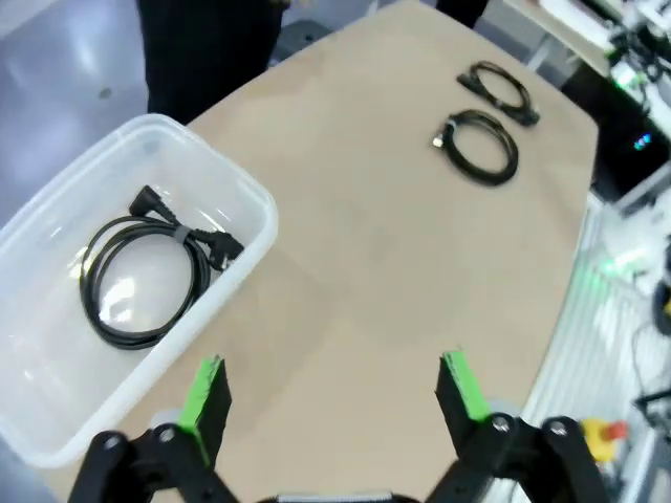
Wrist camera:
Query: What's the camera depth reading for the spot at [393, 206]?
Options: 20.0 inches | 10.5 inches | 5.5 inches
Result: 20.0 inches
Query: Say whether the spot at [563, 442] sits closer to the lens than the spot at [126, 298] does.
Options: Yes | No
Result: Yes
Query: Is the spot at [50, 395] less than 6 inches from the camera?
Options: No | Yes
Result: No
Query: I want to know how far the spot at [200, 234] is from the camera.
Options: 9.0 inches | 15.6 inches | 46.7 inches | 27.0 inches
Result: 15.6 inches
